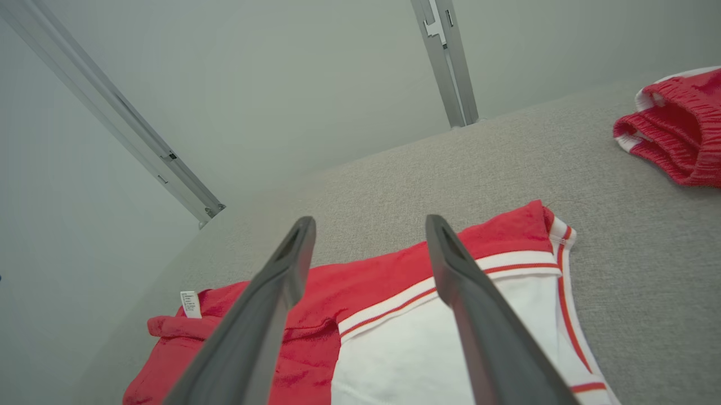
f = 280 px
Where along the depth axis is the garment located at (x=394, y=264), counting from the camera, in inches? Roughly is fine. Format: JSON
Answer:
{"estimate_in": 9}
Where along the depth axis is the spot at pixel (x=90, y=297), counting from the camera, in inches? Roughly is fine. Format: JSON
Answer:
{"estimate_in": 28}
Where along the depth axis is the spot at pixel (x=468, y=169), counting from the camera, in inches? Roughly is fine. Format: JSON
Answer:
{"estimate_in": 13}
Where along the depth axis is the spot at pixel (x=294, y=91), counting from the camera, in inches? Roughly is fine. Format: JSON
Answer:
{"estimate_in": 31}
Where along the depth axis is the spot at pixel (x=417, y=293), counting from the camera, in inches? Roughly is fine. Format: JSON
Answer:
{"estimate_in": 8}
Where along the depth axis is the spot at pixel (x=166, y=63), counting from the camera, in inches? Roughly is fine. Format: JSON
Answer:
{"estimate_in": 33}
